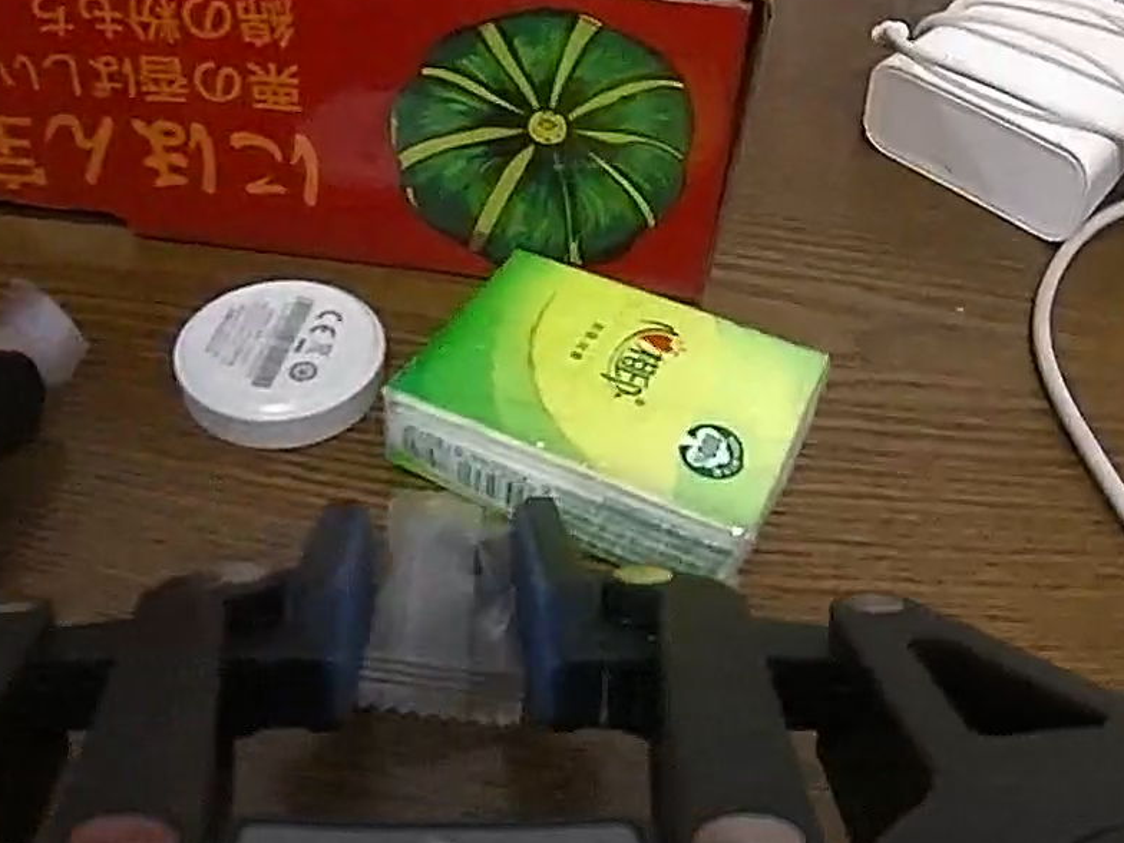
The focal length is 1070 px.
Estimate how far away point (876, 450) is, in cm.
19.2
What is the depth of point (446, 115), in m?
0.207
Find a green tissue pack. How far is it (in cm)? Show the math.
Position in the image: (604, 405)
Opposite edges: (418, 351), (785, 482)
Apparent size = sqrt((785 - 418)^2 + (482 - 351)^2) = 390 px
True size: about 6.5 cm
Depth = focal length * true size / apparent size = 1070 * 6.5 / 390 = 17.8 cm
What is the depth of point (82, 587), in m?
0.167
